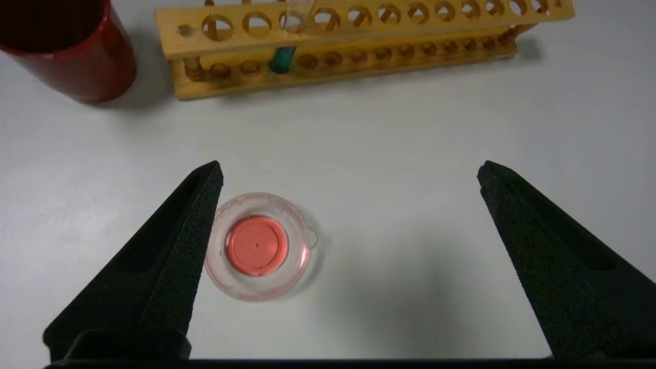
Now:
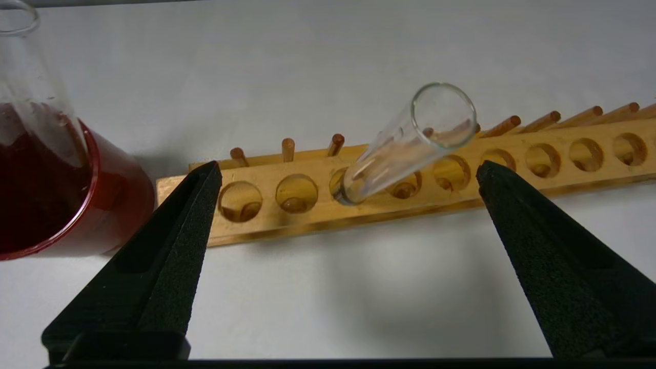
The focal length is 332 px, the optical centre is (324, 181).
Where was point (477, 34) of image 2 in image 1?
out of view
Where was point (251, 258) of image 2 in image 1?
[220, 109]
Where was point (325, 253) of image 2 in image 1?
[277, 105]
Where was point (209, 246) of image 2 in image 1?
[186, 100]
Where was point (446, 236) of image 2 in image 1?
[365, 93]
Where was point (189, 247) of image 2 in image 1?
on the gripper
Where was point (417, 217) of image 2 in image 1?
[343, 80]
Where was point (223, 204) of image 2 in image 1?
[205, 31]
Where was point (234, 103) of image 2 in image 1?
out of view
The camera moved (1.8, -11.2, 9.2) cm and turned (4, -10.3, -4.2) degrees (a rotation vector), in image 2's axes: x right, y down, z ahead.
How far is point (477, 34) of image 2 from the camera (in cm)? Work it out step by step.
Match in image 1: out of view, so can't triangulate
Estimated depth: about 31.4 cm
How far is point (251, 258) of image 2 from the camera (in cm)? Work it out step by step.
Match in image 1: (220, 109)
Lens distortion: small
With the camera's turn undone = (220, 109) rotated by (-4, 10.3, 4.2) degrees = (288, 130)
Parallax in y = 130 - 258 = -128 px
Pixels from centre = 130 - 181 = -51 px
Depth = (focal length * move down - pixels from centre * move ahead) / parallax = (332 * (-11.2) - (-51) * 9.2) / (-128) = (-3718.4 - (-469.2)) / (-128) = -3249.2 / (-128) = 25.4 cm
